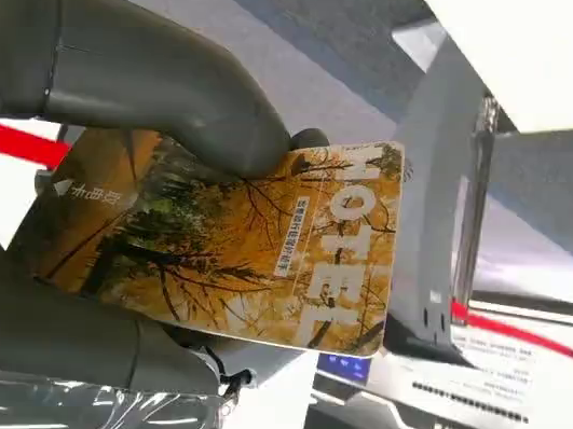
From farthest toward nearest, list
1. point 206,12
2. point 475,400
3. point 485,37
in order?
point 475,400 → point 206,12 → point 485,37

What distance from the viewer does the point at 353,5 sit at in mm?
1485

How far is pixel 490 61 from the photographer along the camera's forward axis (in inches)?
15.17

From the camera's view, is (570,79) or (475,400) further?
(475,400)

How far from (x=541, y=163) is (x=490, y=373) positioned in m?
5.017

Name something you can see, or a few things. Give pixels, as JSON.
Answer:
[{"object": "card", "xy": [235, 244]}]

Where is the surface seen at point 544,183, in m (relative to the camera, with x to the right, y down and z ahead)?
(1.440, -0.171, 2.605)

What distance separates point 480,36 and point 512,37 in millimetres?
22

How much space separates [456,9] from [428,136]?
1087 millimetres

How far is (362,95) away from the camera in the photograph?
2.010m

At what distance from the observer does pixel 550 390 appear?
5865 millimetres

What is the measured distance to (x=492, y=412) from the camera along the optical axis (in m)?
6.255

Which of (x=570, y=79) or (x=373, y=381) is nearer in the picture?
(x=570, y=79)

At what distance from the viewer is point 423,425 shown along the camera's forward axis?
6.813 metres

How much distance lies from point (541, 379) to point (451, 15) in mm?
6869

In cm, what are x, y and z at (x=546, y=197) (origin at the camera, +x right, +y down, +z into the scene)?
(157.1, -10.0, 281.7)

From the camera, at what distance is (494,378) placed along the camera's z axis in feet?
20.953

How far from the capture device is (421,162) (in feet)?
4.470
